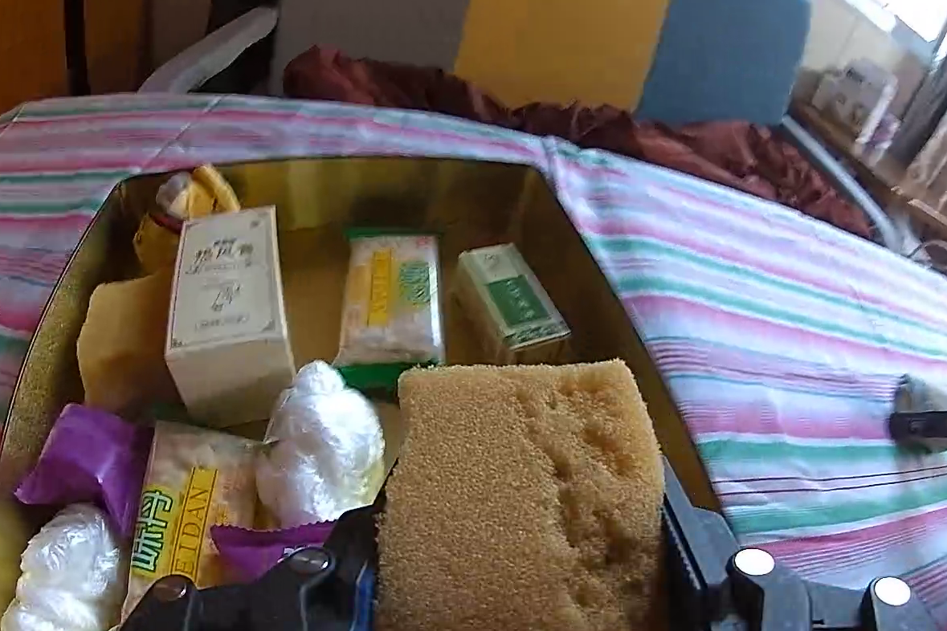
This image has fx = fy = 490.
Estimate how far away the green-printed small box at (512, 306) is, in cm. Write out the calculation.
Actual size ≈ 4.0 cm
Opposite edges: (477, 328), (543, 288)
Size in pixels = √((543 - 477)² + (328 - 288)²) = 77 px
Distance = focal length × actual size / size in pixels = 490 × 4.0 / 77 = 25.5 cm
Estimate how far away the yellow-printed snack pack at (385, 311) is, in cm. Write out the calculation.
Actual size ≈ 5.0 cm
Opposite edges: (343, 308), (441, 315)
Size in pixels = √((441 - 343)² + (315 - 308)²) = 98 px
Distance = focal length × actual size / size in pixels = 490 × 5.0 / 98 = 25.0 cm
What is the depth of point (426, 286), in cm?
25.4
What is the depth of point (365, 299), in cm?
23.9
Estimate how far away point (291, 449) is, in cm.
15.7
